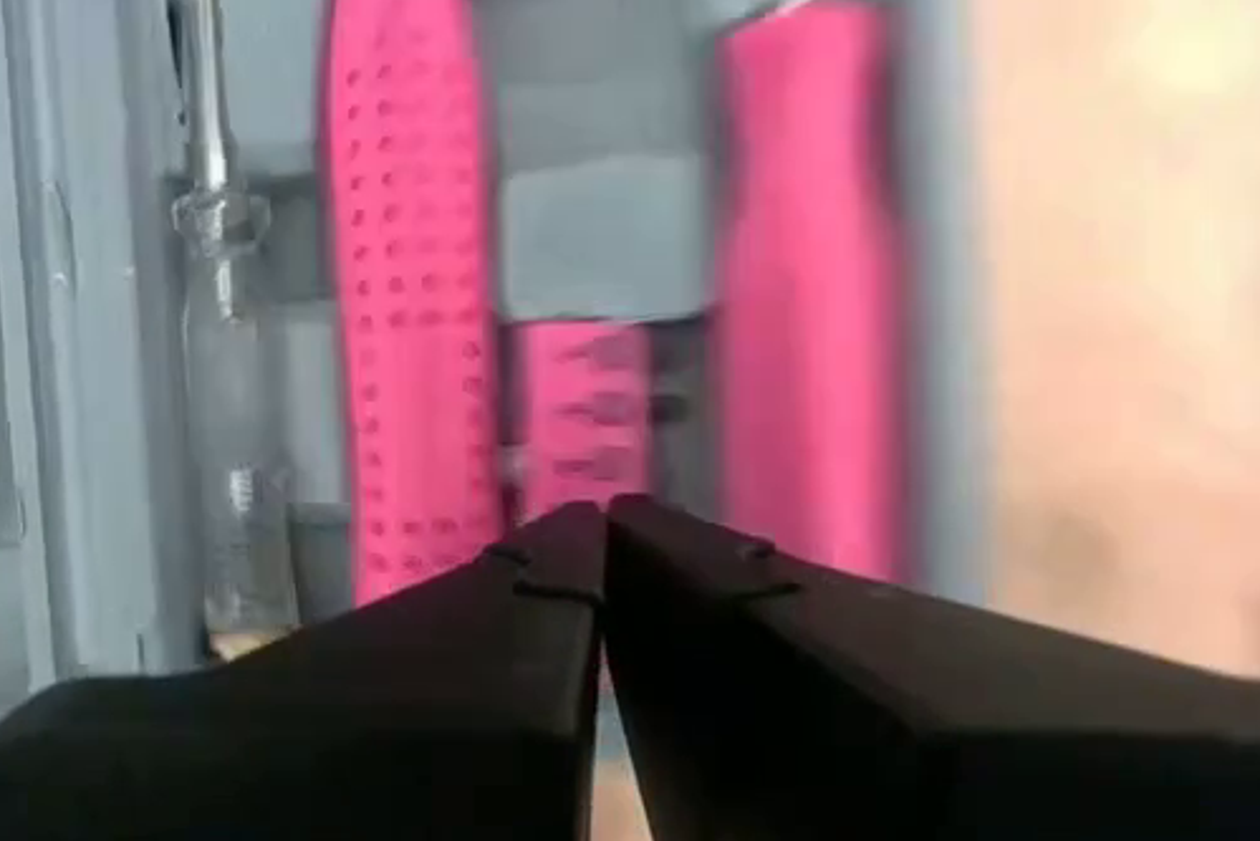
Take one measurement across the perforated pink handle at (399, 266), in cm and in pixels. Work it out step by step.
Real span ≈ 2.0 cm
Endpoints: (338, 271), (485, 261)
Span in the image = √((485 − 338)² + (271 − 261)²) = 147 px
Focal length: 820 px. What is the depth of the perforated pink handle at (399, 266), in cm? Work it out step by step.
Distance from the camera = focal length × real span ÷ span in the image = 820 × 2.0 ÷ 147 = 11.2 cm
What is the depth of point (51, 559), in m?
0.124
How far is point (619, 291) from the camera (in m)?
0.114
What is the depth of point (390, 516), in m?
0.111
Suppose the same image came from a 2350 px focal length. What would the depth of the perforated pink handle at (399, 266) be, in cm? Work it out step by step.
Distance from the camera = focal length × real span ÷ span in the image = 2350 × 2.0 ÷ 147 = 32.0 cm
